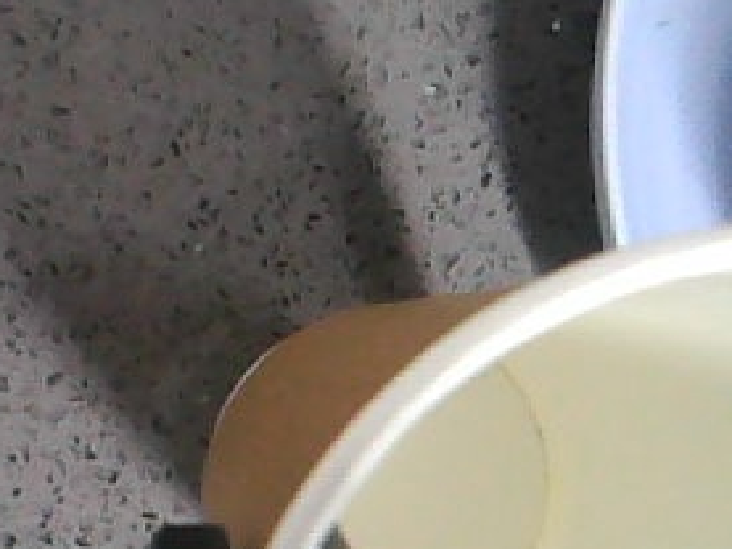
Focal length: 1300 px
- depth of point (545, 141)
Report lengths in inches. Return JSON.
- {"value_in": 10.1}
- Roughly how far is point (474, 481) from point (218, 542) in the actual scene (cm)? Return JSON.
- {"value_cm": 10.2}
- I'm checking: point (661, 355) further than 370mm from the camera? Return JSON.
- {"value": false}
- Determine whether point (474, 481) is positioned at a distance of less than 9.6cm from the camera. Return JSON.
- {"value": false}
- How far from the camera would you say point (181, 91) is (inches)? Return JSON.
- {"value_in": 9.4}
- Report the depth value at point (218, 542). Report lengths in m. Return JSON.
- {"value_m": 0.109}
